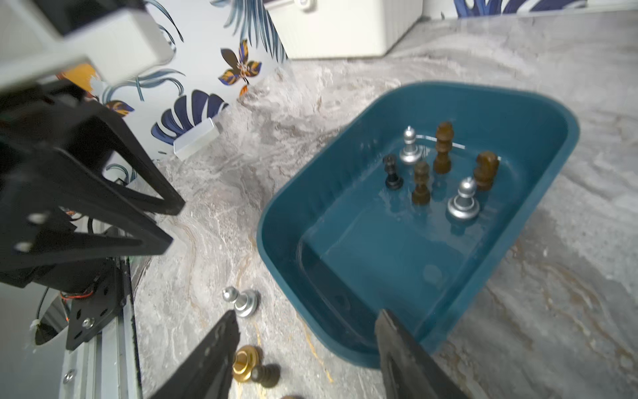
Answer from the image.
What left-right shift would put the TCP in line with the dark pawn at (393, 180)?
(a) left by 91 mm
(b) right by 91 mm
(b) right by 91 mm
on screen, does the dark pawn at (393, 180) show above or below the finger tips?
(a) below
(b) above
(b) above
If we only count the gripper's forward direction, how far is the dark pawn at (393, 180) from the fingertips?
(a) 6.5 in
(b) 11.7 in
(a) 6.5 in
